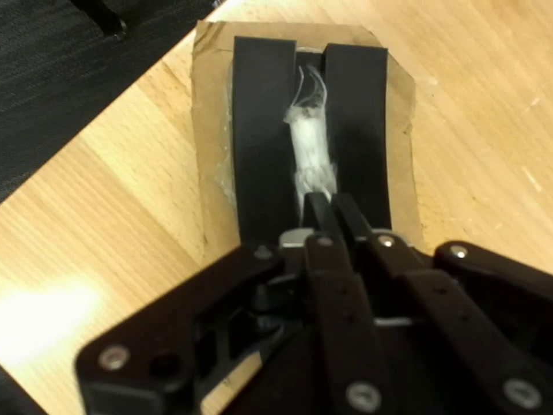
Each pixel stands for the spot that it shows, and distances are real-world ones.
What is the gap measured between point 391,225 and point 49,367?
21.3 centimetres

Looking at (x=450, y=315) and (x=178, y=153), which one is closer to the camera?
(x=450, y=315)

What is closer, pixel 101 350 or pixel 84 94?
pixel 101 350

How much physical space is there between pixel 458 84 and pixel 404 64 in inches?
1.29

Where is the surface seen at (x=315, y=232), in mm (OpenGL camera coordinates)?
(12, -8, -136)

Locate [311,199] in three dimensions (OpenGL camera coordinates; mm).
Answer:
(13, 3, -160)

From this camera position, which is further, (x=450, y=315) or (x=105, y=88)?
(x=105, y=88)

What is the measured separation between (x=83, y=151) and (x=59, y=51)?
842mm

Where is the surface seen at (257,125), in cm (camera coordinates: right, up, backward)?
(-0.7, 3.1, -16.1)

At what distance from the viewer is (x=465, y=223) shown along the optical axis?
0.255 meters

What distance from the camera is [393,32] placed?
239 millimetres

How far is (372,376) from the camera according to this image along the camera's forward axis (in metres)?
0.070

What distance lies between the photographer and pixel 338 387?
0.069 metres

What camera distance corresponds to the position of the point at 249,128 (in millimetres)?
161

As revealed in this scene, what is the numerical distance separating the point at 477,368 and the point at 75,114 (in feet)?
3.323

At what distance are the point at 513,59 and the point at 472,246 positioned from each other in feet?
0.551

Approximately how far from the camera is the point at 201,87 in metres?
0.175

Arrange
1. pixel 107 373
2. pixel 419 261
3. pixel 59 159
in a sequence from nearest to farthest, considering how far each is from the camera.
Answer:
pixel 107 373, pixel 419 261, pixel 59 159

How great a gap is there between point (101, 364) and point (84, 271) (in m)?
0.186

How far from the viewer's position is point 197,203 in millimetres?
244

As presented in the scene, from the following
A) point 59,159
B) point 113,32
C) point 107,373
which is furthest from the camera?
point 113,32

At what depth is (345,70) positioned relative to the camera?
0.544 feet

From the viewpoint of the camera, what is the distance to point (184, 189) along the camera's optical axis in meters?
0.243
